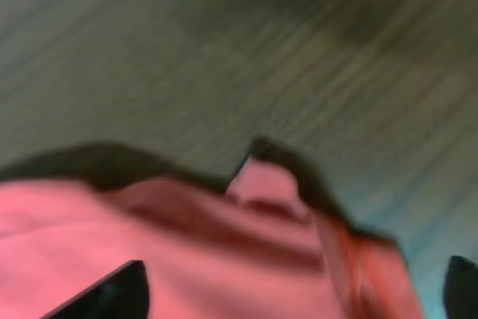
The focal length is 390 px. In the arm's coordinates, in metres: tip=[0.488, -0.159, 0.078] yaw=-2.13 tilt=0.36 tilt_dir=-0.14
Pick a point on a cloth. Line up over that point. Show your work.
Cloth: at (279, 291)
Where the gripper would land: (323, 202)
Error right in the picture ≈ -0.020 m
Error up in the picture ≈ -0.041 m
Picture right, in the arm's axes = (cos(yaw), sin(yaw)) = (cos(-2.13), sin(-2.13)) = (-0.531, -0.848)
Picture up, in the arm's axes = (-sin(yaw), cos(yaw)) = (0.848, -0.531)
Move = error right * picture right + error up * picture up = -0.020 * (-0.531, -0.848) + (-0.041) * (0.848, -0.531) = (-0.024, 0.039) m
New position = tip + move = (0.488, -0.159) + (-0.024, 0.039) = (0.464, -0.120) m
Distance to move = sqrt((-0.024)^2 + 0.039^2) = 0.046 m
Lined up to begin with (within 0.02 m)? 0.046 >= 0.02, so no
